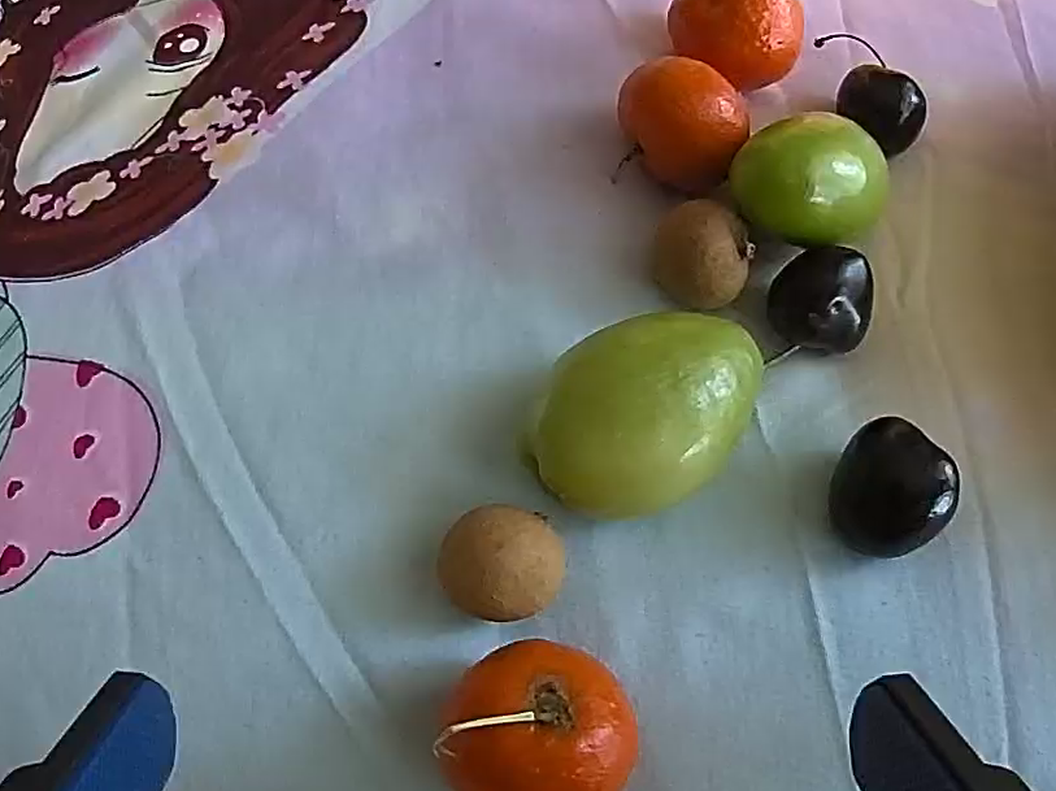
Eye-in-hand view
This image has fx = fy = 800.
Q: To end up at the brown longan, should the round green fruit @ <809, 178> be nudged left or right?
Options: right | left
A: left
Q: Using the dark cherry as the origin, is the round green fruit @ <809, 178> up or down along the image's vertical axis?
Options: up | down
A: up
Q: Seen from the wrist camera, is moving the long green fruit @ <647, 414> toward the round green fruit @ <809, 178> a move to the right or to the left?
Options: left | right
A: right
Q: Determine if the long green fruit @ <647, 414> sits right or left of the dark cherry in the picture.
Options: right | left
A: left
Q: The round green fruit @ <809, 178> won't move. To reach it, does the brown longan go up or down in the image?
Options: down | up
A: up
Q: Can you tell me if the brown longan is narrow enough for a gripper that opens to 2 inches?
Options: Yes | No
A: Yes
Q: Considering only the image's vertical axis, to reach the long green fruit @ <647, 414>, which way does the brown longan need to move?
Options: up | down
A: up
